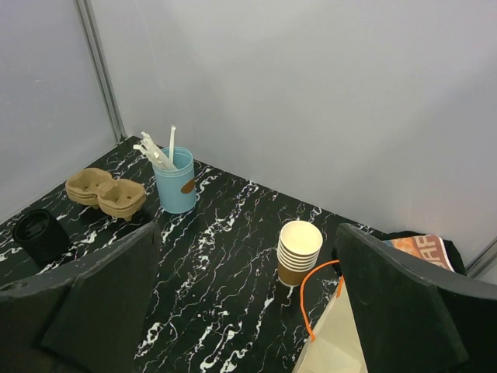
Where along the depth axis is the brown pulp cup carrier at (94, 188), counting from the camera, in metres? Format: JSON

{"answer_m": 0.87}

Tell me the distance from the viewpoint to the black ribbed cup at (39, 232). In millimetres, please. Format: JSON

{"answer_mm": 696}

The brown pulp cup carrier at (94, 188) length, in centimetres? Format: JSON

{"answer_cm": 22}

